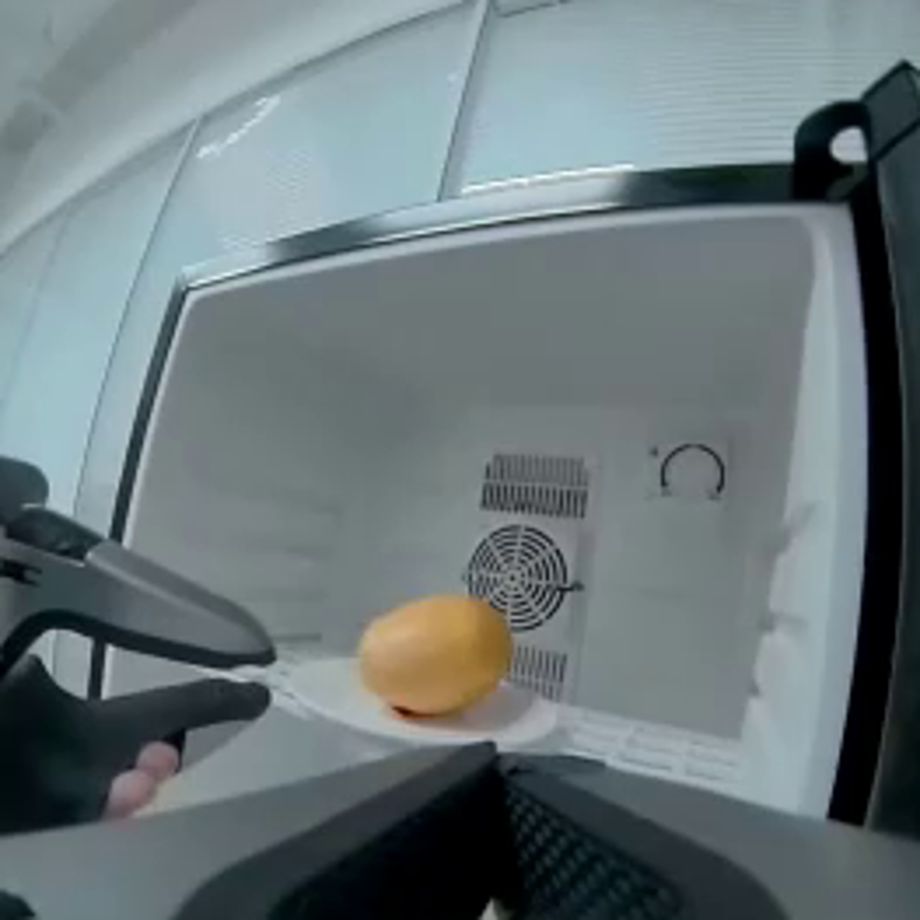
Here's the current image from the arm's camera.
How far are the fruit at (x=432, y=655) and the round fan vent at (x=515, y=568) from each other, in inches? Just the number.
6.1
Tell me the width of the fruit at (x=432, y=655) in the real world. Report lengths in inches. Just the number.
3.0
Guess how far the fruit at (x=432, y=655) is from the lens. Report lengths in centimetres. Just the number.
24.6
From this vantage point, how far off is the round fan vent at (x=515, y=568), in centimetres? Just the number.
39.1
